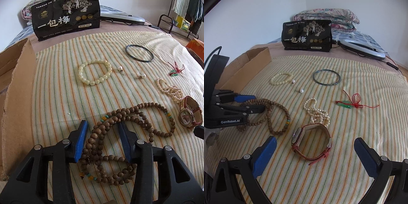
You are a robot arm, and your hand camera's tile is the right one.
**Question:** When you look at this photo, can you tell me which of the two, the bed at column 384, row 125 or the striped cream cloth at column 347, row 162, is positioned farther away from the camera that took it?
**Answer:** the bed

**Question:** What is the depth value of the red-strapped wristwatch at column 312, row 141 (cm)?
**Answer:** 14.3 cm

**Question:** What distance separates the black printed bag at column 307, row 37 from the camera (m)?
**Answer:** 0.356 m

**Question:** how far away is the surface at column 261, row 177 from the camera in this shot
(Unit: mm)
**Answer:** 107 mm

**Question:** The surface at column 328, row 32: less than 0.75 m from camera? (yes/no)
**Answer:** yes

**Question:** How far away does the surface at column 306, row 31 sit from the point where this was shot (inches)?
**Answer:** 13.5 in

